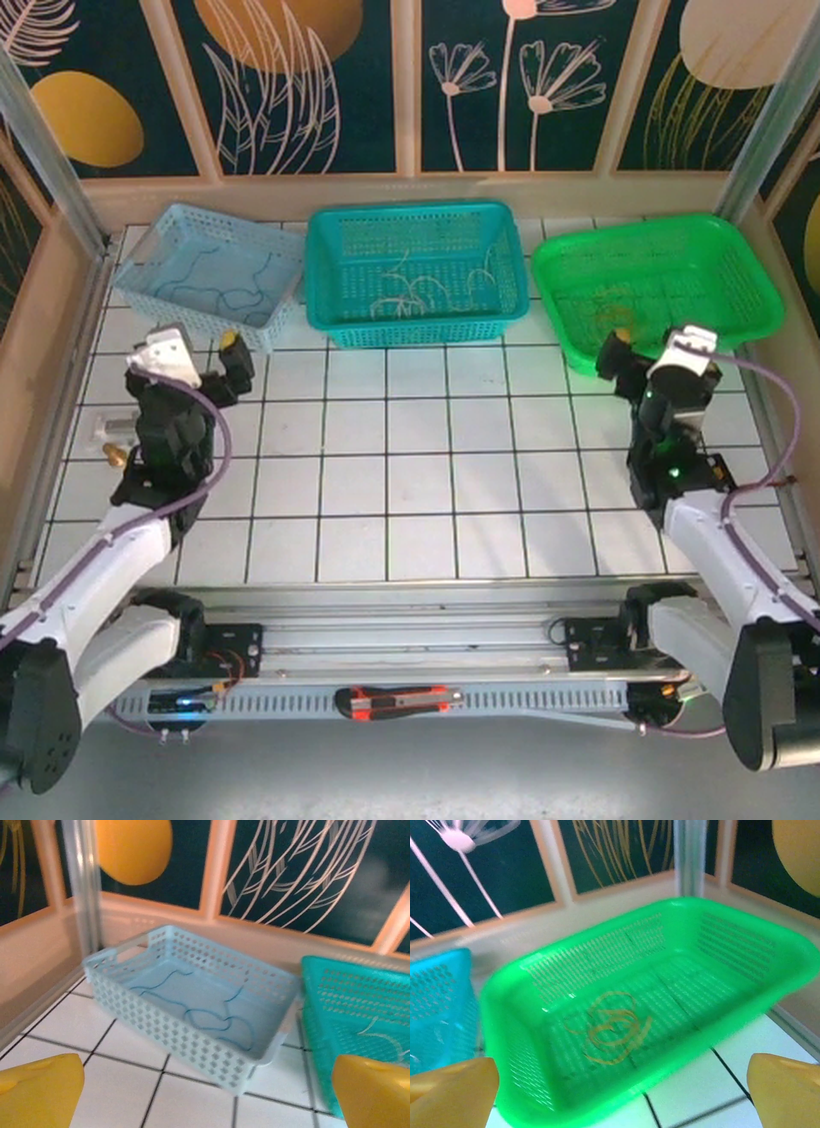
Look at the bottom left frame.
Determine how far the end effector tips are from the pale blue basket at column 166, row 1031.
243 mm, roughly.

